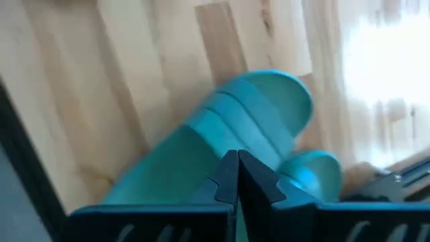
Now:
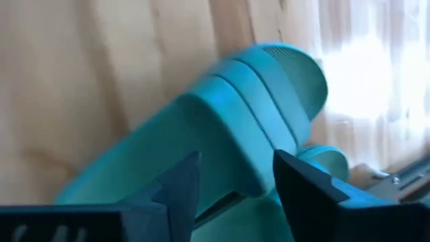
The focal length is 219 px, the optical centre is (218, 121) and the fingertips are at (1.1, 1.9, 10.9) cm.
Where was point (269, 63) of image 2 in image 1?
[251, 91]
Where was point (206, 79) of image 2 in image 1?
[198, 112]
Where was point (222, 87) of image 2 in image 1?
[210, 118]
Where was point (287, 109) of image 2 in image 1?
[269, 129]
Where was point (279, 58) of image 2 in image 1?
[263, 85]
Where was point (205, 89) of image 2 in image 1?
[197, 121]
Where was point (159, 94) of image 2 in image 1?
[169, 119]
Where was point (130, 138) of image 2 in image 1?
[148, 156]
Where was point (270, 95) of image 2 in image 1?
[253, 119]
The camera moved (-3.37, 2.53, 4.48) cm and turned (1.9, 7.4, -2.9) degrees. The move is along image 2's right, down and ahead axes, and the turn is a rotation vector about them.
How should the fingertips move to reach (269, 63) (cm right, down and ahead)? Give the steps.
In image 1: (251, 91)
Lens distortion: small
Corrected for the turn = (251, 91) rotated by (-1.9, -7.4, 2.9) degrees = (224, 100)
Disparity in x = 224 − 269 = -45 px
Pixels from centre = 224 − 218 = 6 px
Depth = (focal length × move right − pixels from centre × move ahead) / disparity = (219 × (-3.37) − 6 × 4.48) / (-45) = (-738.03 − 26.88) / (-45) = -764.91 / (-45) = 17.0 cm
Right of the camera = (x − centre x) × depth / focal length = (269 − 218) × 17.0 / 219 = 4.0 cm
Down from the camera = (y − centre y) × depth / focal length = (63 − 121) × 17.0 / 219 = -4.5 cm
From the fingertips = (right, down, depth) − fingertips = (4.0, -4.5, 17.0) − (1.1, 1.9, 10.9) = (2.9, -6.4, 6.1) cm
Would closing now pinch that exact spot? no
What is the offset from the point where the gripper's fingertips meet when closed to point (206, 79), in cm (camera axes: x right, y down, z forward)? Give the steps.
In image 1: (198, 112)
Lens distortion: small
Corrected for the turn = (198, 112) rotated by (-1.9, -7.4, 2.9) degrees = (169, 117)
Disparity in y = 117 − 79 = 38 px
Pixels from centre = 117 − 121 = -4 px
Depth = (focal length × move down − pixels from centre × move ahead) / disparity = (219 × 2.53 − (-4) × 4.48) / 38 = (554.07 − (-17.92)) / 38 = 571.99 / 38 = 15.1 cm
Right of the camera = (x − centre x) × depth / focal length = (206 − 218) × 15.1 / 219 = -0.8 cm
Down from the camera = (y − centre y) × depth / focal length = (79 − 121) × 15.1 / 219 = -2.9 cm
From the fingertips = (right, down, depth) − fingertips = (-0.8, -2.9, 15.1) − (1.1, 1.9, 10.9) = (-1.9, -4.8, 4.2) cm
Would closing now pinch that exact spot? no
